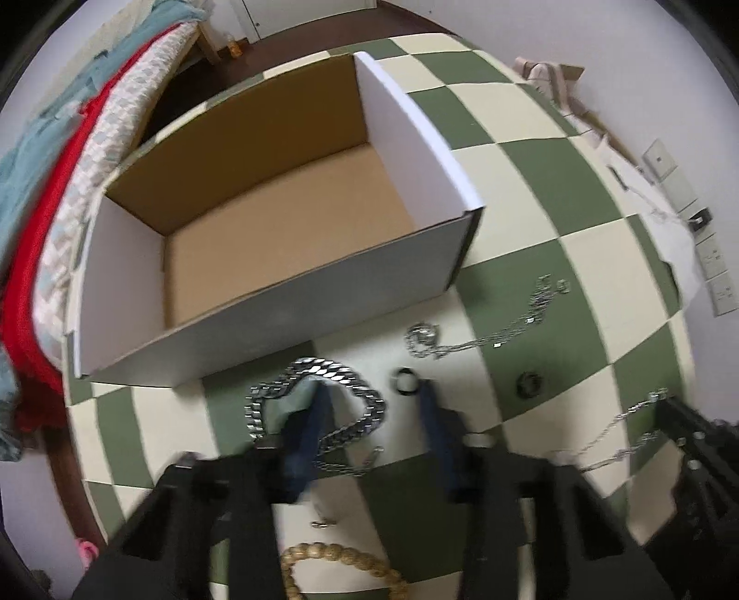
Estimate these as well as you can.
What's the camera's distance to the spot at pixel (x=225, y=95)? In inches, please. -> 8.4
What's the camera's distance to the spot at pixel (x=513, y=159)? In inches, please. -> 5.9
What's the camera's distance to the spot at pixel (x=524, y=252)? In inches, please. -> 5.3
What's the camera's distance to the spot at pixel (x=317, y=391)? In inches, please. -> 4.6
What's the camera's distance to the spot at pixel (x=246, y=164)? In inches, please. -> 5.7
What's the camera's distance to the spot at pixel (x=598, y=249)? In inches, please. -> 5.1
